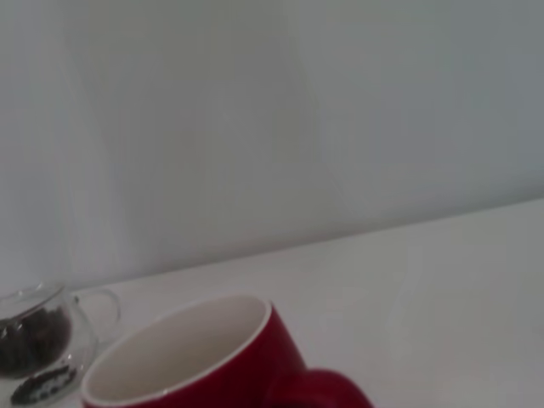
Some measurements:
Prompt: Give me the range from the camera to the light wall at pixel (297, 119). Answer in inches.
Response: approx. 21.7in

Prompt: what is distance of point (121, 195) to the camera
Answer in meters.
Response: approx. 0.632m

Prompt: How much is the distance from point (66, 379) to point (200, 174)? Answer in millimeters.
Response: approx. 264mm

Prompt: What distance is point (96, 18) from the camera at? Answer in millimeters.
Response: approx. 562mm

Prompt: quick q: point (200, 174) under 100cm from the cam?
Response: yes

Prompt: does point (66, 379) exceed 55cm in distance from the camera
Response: no

